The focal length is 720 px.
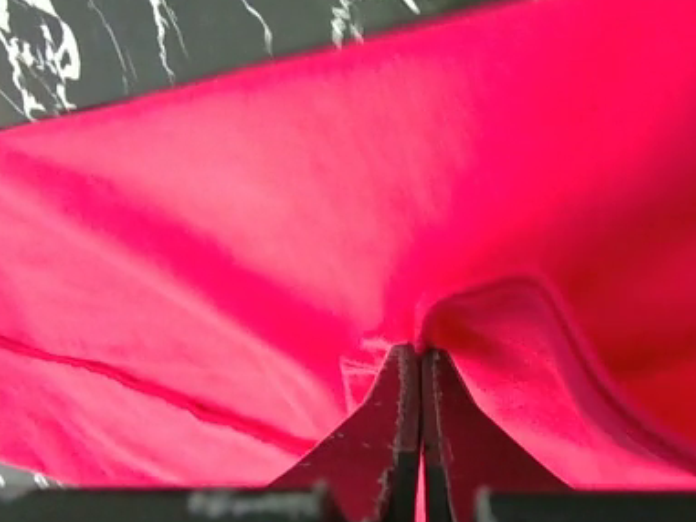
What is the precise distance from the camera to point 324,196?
189 mm

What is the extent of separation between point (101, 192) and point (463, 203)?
0.530ft

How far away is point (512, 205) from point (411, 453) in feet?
0.232

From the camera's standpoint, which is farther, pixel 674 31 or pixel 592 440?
pixel 592 440

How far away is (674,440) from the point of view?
5.71 inches

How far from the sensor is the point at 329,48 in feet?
0.552

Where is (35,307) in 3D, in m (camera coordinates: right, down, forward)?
(-0.154, 0.023, 0.374)

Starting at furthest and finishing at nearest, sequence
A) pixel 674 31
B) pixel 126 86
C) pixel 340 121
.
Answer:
1. pixel 126 86
2. pixel 340 121
3. pixel 674 31

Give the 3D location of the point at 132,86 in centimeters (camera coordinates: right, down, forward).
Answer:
(-6.7, -5.5, 23.3)

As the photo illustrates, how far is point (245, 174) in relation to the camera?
207 millimetres

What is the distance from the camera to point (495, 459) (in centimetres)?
8.5

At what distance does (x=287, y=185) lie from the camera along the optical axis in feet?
0.648

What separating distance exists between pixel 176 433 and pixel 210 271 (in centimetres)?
12.1

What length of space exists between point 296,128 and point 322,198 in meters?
0.019

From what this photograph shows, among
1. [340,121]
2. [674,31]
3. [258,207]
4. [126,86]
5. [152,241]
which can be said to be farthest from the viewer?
[152,241]

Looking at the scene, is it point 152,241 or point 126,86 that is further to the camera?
point 152,241

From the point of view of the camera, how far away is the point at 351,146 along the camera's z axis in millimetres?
173

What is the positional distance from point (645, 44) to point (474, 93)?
0.036 meters

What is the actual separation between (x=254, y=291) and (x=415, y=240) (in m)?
0.078

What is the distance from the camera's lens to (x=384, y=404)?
0.351 feet

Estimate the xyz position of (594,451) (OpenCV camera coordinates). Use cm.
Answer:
(5.7, 4.5, 16.1)

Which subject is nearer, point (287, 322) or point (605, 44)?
point (605, 44)

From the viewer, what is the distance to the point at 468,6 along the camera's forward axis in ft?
0.461
